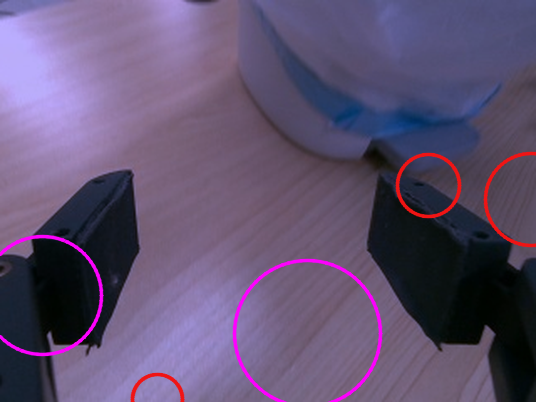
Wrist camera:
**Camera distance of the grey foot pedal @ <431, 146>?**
9.4 in

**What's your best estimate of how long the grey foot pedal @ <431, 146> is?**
2.6 in

